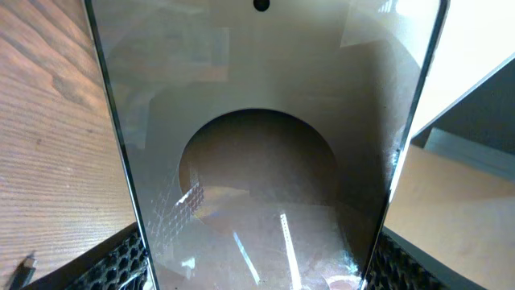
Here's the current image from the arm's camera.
Based on the wrist camera, what up or down move of the end effector aligns it with the phone? Round it. Don't use digits. Answer: up: six centimetres
